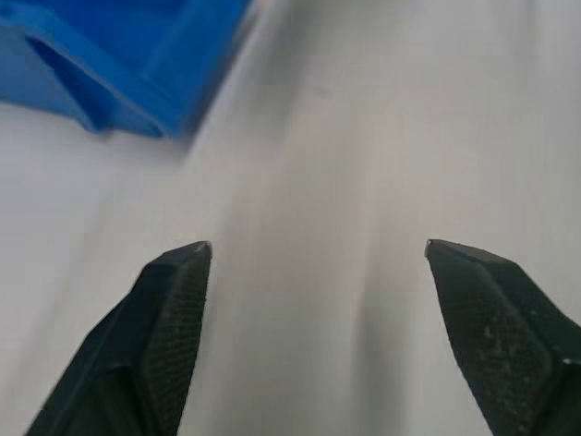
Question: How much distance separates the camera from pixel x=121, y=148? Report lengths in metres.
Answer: Roughly 0.19 metres from the viewpoint.

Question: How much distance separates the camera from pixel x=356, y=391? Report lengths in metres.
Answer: Roughly 0.14 metres from the viewpoint.

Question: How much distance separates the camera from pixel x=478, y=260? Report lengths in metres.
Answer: Roughly 0.08 metres from the viewpoint.

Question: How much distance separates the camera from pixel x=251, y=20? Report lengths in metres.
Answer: Roughly 0.23 metres from the viewpoint.

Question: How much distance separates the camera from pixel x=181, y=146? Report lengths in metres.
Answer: Roughly 0.19 metres from the viewpoint.

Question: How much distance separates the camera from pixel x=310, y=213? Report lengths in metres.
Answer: Roughly 0.17 metres from the viewpoint.

